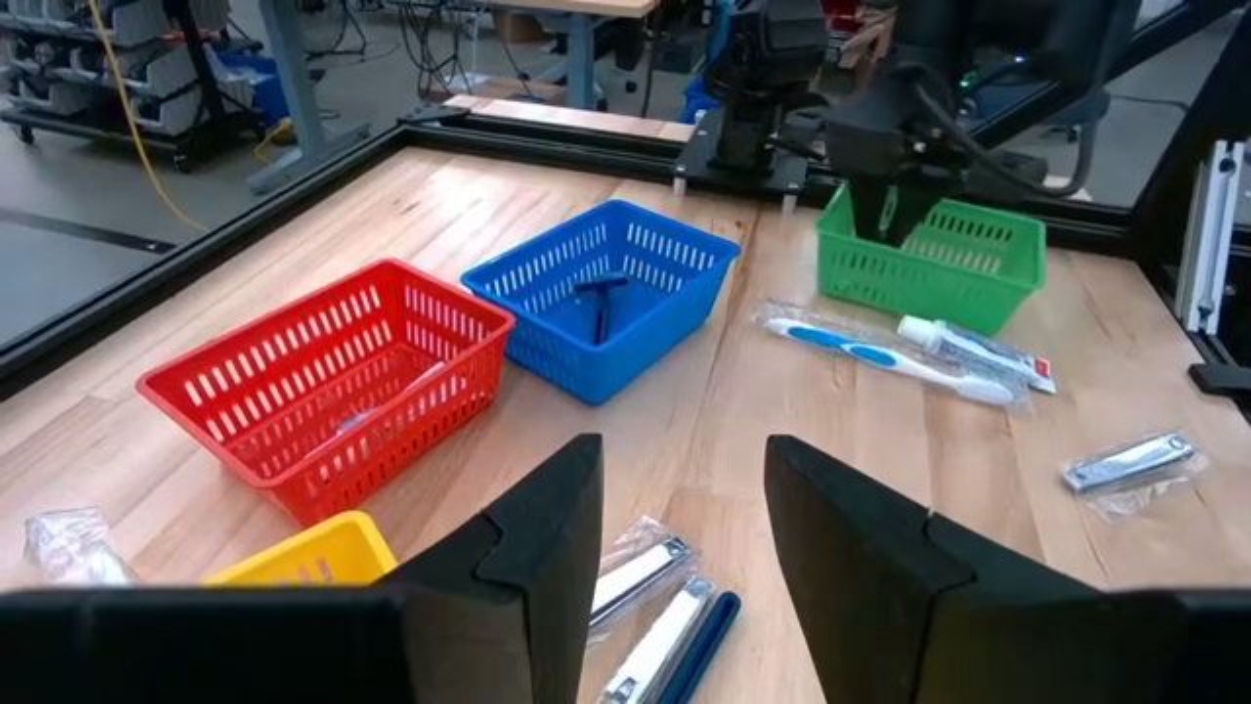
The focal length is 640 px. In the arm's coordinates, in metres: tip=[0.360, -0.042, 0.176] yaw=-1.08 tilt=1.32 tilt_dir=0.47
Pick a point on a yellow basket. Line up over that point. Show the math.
Yellow basket: at (337, 554)
Spot straight below the gripper: below the image
Offset right in the image: about -0.112 m
Offset up in the image: about 0.076 m
Image right, in the arm's axes = (cos(yaw), sin(yaw)) = (cos(-1.08), sin(-1.08)) = (0.471, -0.882)
Image up, in the arm's axes = (-sin(yaw), cos(yaw)) = (0.882, 0.471)
Move = offset right * image right + offset up * image up = -0.112 * (0.471, -0.882) + 0.076 * (0.882, 0.471) = (0.014, 0.135) m
New position = tip + move = (0.360, -0.042) + (0.014, 0.135) = (0.374, 0.093) m
Length of the move = sqrt(0.014^2 + 0.135^2) = 0.136 m
Lined up before the move (within 0.02 m)? 0.136 >= 0.02, so no
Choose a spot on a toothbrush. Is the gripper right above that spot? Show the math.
Toothbrush: at (980, 390)
Spot straight below the gripper: below the image
Offset right in the image: about 0.220 m
Offset up in the image: about 0.233 m
Image right, in the arm's axes = (cos(yaw), sin(yaw)) = (cos(-1.08), sin(-1.08)) = (0.471, -0.882)
Image up, in the arm's axes = (-sin(yaw), cos(yaw)) = (0.882, 0.471)
Move = offset right * image right + offset up * image up = 0.220 * (0.471, -0.882) + 0.233 * (0.882, 0.471) = (0.309, -0.084) m
New position = tip + move = (0.360, -0.042) + (0.309, -0.084) = (0.669, -0.126) m
Length of the move = sqrt(0.309^2 + (-0.084)^2) = 0.320 m
Lined up (within 0.02 m)? 0.320 >= 0.02, so no
